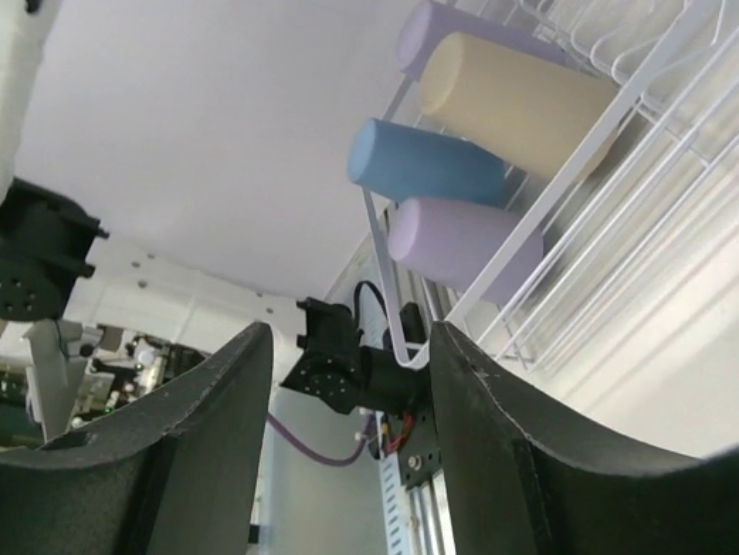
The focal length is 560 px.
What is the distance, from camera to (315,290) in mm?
917

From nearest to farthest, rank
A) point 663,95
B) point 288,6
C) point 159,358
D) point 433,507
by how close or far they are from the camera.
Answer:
point 663,95 → point 433,507 → point 288,6 → point 159,358

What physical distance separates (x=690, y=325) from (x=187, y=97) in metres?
0.59

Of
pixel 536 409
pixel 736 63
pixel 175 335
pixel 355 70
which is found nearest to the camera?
pixel 536 409

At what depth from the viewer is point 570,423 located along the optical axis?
84 mm

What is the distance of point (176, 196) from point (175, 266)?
12.95 inches

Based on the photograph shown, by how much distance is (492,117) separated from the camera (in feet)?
1.24

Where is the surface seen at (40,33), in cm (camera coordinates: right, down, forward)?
(-18.8, -13.9, 30.7)

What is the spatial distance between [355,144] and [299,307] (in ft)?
0.53

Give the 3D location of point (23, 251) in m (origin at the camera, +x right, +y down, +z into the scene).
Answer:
(-0.246, -0.018, 0.388)

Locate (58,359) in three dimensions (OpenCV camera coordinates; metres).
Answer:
(-0.502, 0.133, 0.891)

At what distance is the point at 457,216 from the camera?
16.65 inches

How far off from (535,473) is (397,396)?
1.661ft

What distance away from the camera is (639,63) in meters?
0.43

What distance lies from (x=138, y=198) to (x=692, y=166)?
26.46 inches

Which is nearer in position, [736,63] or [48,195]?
[736,63]

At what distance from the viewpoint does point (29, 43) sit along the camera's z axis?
0.30 meters

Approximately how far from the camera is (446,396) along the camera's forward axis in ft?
0.41

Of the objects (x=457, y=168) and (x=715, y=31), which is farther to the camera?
(x=457, y=168)

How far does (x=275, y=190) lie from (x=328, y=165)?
84 mm

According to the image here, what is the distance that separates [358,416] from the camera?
697mm

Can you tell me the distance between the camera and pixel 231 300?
1.593 feet
